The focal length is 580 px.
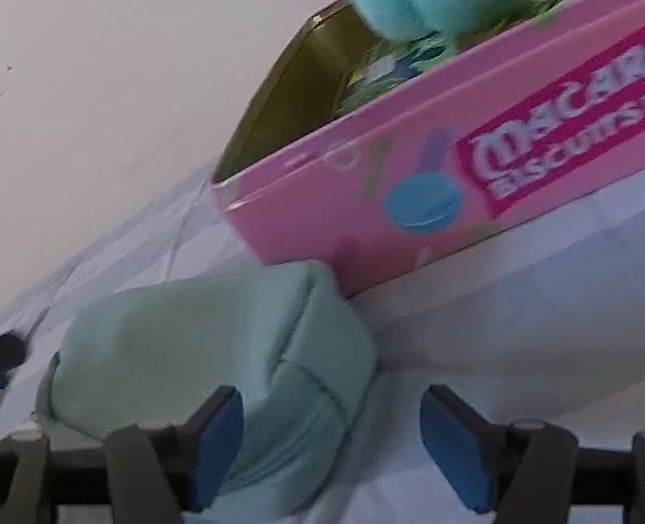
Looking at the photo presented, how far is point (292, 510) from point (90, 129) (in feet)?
1.74

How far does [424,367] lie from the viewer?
0.22 meters

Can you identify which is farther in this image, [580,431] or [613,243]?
[613,243]

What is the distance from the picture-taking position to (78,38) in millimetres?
537

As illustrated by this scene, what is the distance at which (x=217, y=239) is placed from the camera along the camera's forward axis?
42.5 centimetres

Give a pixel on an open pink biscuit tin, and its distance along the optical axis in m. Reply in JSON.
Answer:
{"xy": [556, 136], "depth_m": 0.220}

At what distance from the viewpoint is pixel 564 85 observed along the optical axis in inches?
8.05

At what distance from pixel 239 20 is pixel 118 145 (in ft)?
0.65

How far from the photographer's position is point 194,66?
565mm

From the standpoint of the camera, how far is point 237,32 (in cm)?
54.6

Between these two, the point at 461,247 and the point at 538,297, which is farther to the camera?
the point at 461,247

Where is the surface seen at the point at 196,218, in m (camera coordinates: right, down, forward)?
(-0.108, -0.037, 0.484)

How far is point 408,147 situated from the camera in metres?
0.23

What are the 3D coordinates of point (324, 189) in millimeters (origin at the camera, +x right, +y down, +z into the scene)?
(1, -31, 247)

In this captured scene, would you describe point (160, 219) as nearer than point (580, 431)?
No

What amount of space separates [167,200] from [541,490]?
1.807ft

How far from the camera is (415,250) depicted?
0.859 feet

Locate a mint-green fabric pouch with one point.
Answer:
(230,352)

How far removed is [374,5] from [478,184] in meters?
0.19
